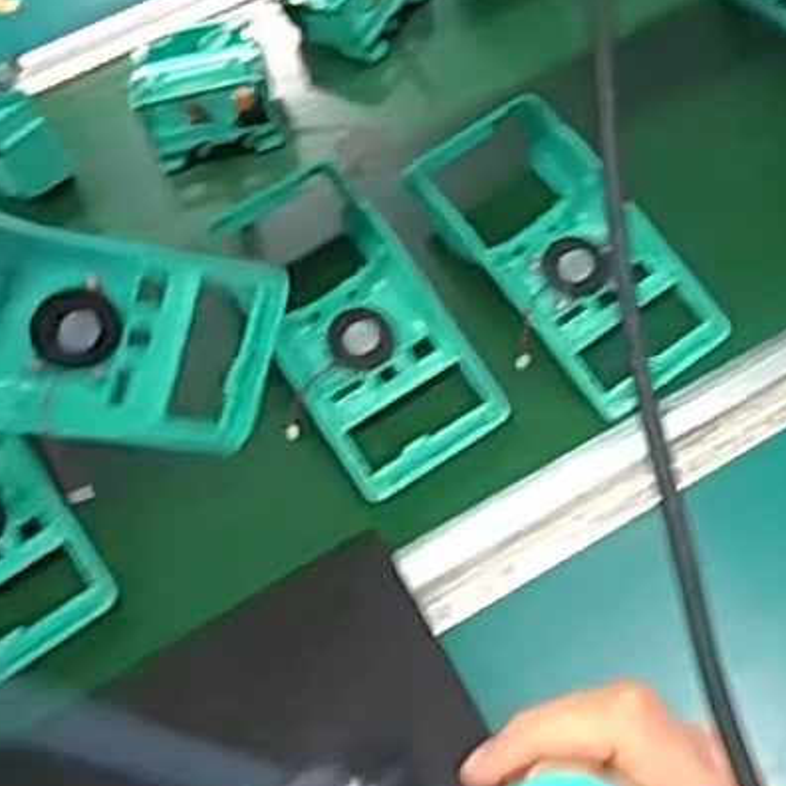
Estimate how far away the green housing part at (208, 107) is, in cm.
69.3
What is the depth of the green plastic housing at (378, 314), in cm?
58.4
